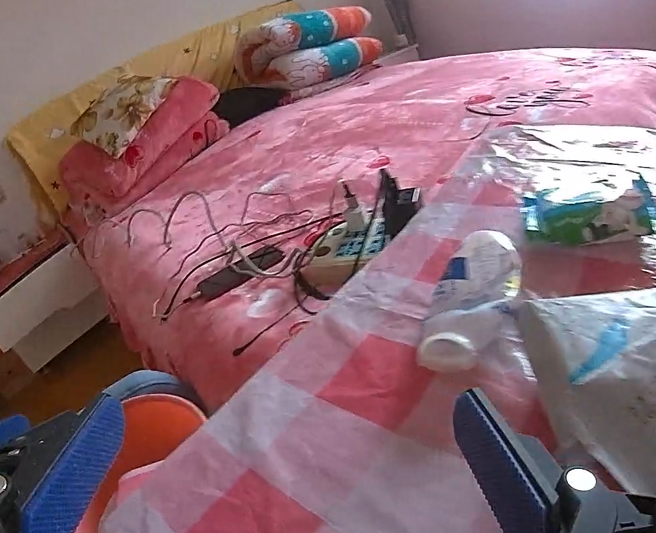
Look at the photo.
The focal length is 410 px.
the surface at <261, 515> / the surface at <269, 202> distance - 0.72 meters.
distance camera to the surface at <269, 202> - 0.84 meters.
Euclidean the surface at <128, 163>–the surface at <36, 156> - 0.64 meters.
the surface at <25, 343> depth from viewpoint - 1.36 meters.
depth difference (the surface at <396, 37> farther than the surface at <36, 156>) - 1.13 meters.
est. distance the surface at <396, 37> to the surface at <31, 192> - 2.55 meters.
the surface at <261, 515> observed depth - 0.17 meters.
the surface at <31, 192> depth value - 1.58 meters.
